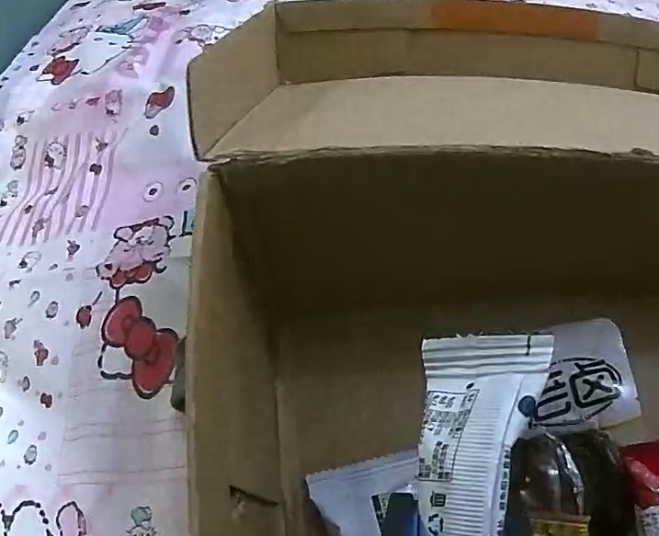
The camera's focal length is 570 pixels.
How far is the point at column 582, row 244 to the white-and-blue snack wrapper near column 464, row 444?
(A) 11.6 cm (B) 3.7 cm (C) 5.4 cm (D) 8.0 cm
A
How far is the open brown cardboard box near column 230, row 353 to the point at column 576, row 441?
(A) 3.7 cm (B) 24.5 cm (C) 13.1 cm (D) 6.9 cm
C
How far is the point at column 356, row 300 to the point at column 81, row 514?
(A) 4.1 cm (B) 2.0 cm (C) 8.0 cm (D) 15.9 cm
D
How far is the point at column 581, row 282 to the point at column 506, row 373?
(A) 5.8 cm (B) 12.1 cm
B
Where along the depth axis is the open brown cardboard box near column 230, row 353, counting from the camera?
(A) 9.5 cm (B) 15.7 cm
B
